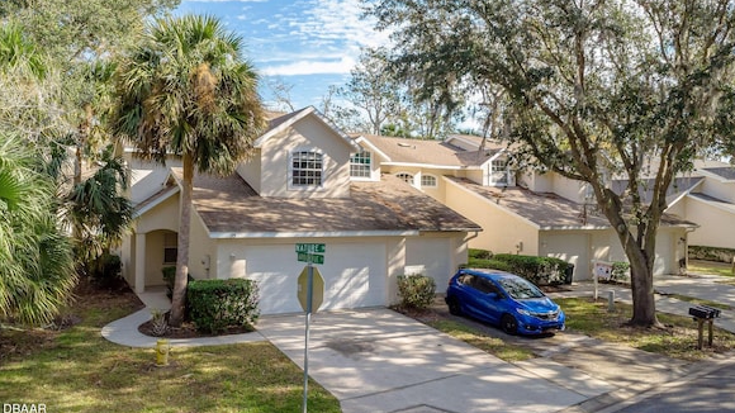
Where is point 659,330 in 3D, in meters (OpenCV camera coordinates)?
(8.81, 3.73, 14.86)

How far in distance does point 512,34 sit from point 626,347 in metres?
9.01

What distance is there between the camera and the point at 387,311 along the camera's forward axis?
16620 millimetres

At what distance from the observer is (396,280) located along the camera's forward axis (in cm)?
1733

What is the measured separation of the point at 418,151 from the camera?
93.0 feet

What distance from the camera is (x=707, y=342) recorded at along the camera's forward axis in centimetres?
1397

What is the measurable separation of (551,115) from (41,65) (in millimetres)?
13793

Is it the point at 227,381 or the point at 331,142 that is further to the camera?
the point at 331,142

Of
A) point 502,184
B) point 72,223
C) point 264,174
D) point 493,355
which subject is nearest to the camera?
point 493,355

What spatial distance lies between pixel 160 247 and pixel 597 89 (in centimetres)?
1747

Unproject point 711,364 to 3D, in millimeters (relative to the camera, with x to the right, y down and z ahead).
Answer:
(8596, 3940, 12321)

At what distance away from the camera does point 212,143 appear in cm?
1282

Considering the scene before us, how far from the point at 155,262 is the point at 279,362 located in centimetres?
1184

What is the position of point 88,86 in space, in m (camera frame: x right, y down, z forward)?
(-9.98, -4.28, 17.39)

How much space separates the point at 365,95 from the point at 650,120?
102 ft

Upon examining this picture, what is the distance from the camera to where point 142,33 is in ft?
41.1

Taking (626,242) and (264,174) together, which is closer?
(626,242)

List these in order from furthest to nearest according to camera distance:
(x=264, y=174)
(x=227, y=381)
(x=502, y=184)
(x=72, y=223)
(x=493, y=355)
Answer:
(x=502, y=184) → (x=264, y=174) → (x=72, y=223) → (x=493, y=355) → (x=227, y=381)

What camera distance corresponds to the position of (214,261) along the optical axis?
15104 mm

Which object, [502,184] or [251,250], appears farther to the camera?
[502,184]

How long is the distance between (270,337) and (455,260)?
9.32 metres

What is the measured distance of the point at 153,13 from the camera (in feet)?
83.6

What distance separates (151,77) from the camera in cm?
1208
